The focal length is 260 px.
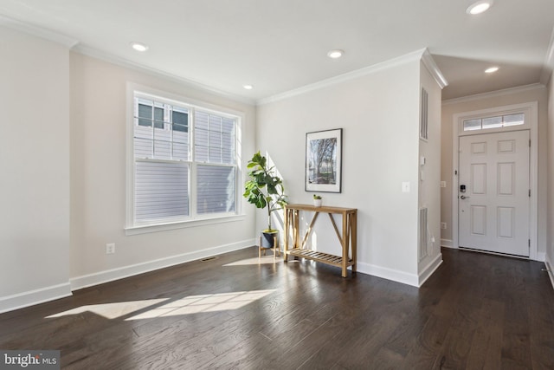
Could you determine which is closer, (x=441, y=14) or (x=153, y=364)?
(x=153, y=364)

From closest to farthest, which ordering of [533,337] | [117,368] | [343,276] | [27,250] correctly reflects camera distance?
1. [117,368]
2. [533,337]
3. [27,250]
4. [343,276]

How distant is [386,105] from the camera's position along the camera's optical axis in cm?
320

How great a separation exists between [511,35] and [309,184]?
2.68 metres

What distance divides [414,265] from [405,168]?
3.60 feet

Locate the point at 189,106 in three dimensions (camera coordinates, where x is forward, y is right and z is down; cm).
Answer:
(386, -128, -115)

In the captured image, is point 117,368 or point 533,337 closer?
point 117,368

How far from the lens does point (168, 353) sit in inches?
70.5

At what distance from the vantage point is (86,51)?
2850mm

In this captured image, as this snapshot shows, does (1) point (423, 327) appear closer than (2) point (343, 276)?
Yes

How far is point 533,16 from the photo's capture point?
7.30 ft

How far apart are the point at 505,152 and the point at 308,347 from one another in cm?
437

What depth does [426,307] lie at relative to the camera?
2.47 m

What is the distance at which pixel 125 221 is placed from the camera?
10.6 ft

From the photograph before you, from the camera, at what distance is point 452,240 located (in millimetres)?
4621

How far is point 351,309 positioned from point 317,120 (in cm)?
256

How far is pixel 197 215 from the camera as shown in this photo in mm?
4000

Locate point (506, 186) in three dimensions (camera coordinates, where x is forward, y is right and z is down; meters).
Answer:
(4.12, 3.58, 0.03)

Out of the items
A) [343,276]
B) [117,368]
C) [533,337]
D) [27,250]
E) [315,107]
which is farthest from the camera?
[315,107]

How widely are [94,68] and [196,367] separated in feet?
10.3

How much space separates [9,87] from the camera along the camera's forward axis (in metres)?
2.36

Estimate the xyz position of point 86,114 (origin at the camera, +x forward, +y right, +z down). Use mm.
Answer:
(2889, -2083, -765)

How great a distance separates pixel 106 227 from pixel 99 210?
0.22 metres
